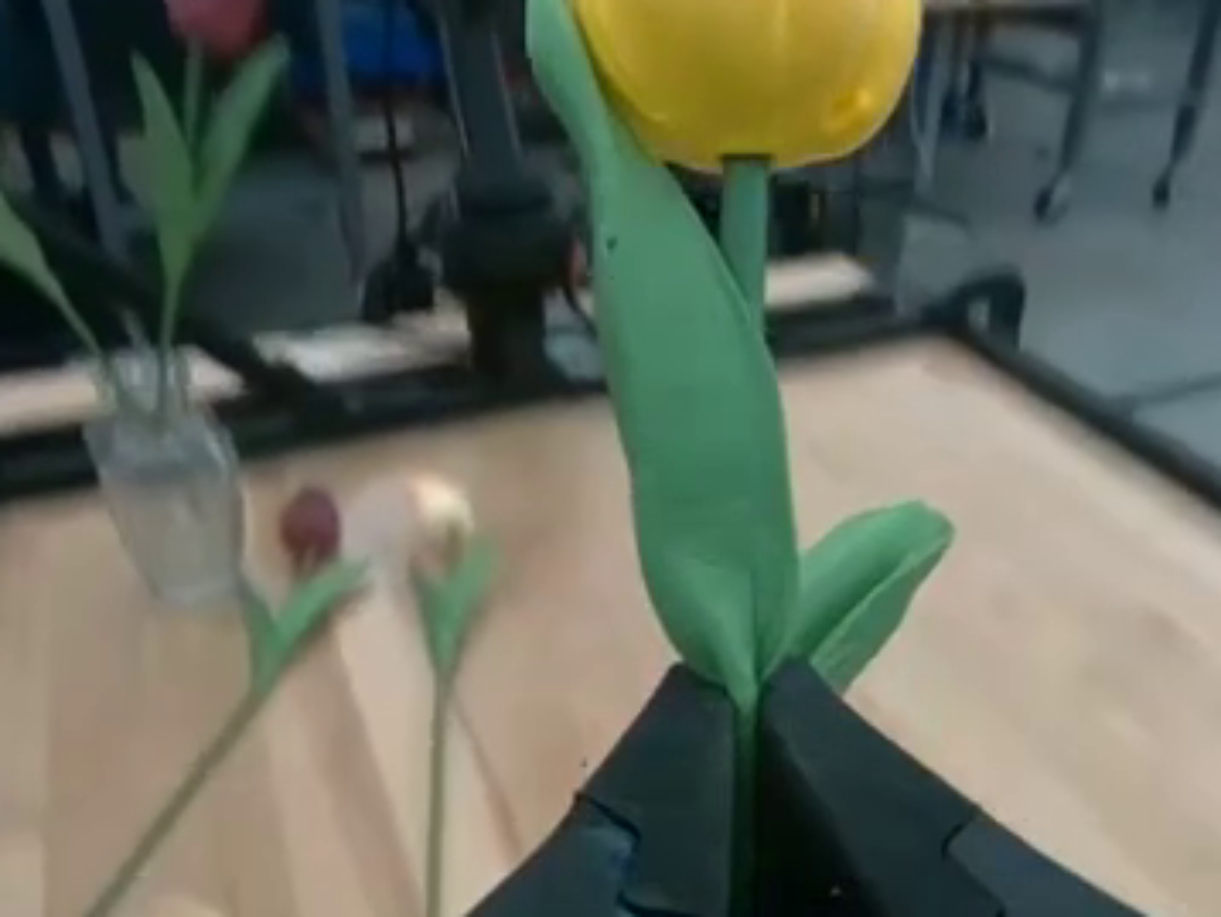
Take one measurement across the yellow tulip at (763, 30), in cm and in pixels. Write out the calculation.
Physical size ≈ 3.3 cm
Endpoints: (584, 30), (919, 30)
Size in pixels = 919 - 584 = 335 px
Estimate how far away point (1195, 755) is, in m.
0.527
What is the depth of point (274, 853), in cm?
46.4
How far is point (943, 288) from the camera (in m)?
0.930
